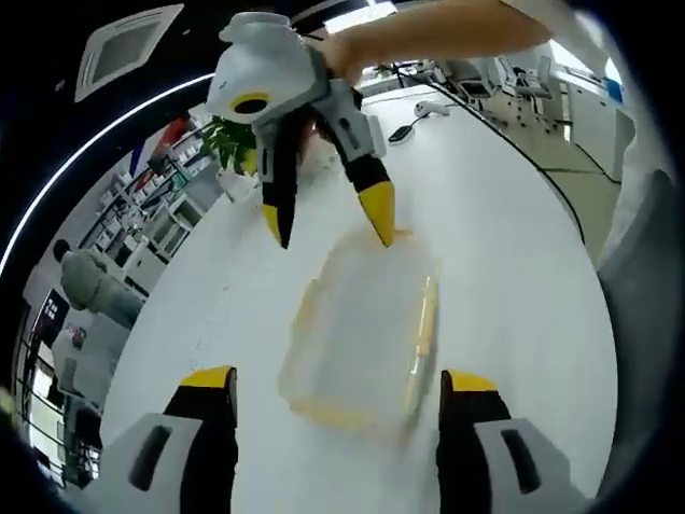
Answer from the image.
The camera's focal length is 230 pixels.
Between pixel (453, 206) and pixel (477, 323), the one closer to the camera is pixel (477, 323).
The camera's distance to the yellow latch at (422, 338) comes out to 21.3 cm.
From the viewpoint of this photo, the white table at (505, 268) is 21.7 cm away.
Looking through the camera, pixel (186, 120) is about 462.9 cm away.
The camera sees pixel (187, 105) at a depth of 440.4 cm.
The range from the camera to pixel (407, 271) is 27.7 cm.
